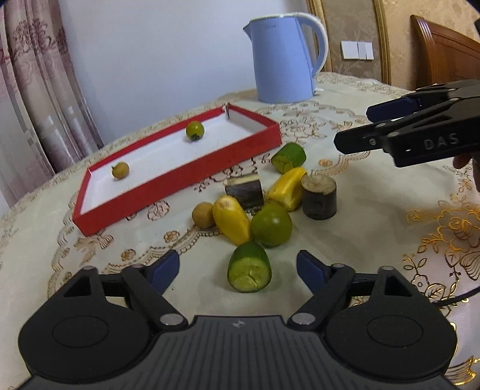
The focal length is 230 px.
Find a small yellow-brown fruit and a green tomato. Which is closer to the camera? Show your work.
Small yellow-brown fruit: at (202, 214), depth ~ 21.5 cm
Green tomato: at (195, 130), depth ~ 38.0 cm
Depths: 21.5 < 38.0
Answer: small yellow-brown fruit
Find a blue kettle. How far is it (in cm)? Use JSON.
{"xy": [284, 69], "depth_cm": 46.1}
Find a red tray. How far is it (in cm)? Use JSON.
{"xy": [165, 163], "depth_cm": 35.9}
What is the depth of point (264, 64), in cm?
47.0
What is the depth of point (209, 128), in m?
0.435
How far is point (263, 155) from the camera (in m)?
0.316
